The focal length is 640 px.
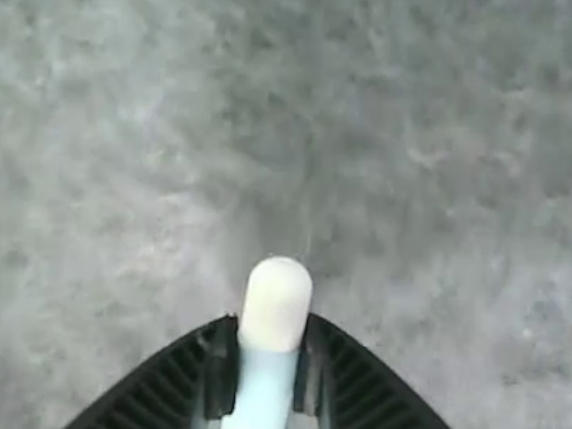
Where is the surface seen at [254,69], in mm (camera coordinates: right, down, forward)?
(-6, -29, 130)

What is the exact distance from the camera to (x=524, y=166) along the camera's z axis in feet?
0.418

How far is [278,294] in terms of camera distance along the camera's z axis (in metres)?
0.123

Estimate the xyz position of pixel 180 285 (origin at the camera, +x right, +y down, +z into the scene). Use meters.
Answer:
(-0.024, 0.016, 0.145)

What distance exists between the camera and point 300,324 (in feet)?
0.413

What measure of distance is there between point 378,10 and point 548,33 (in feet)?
0.105

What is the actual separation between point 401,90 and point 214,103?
38mm

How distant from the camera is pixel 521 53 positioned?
0.122 meters

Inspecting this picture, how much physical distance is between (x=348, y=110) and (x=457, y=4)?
28 mm

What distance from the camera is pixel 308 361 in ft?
0.403

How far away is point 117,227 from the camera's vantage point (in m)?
0.144

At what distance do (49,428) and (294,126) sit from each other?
9.7 cm

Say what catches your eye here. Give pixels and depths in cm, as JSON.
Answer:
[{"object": "cream-capped pale-blue pen", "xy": [256, 404], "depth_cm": 12.8}]

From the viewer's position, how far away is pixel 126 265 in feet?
0.478

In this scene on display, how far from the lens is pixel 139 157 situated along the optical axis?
139 mm
